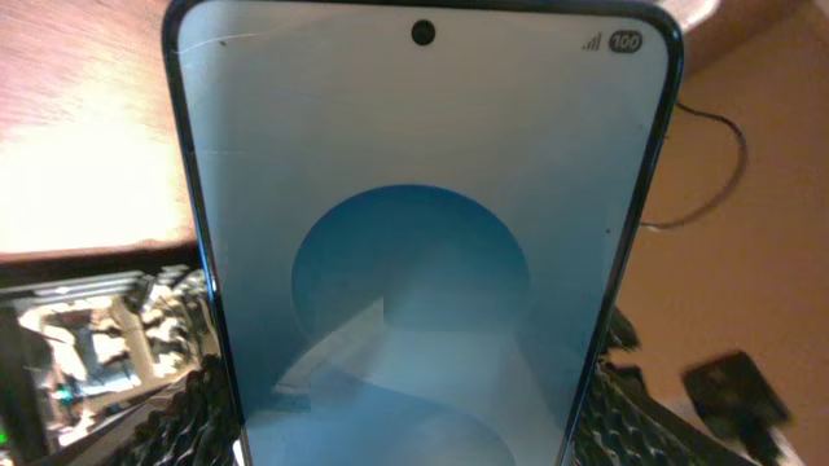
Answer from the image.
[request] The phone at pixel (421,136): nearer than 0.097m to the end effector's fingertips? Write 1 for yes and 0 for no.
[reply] 1
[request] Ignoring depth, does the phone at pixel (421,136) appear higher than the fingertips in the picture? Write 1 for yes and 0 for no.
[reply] 1
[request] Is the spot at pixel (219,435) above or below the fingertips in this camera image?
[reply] below
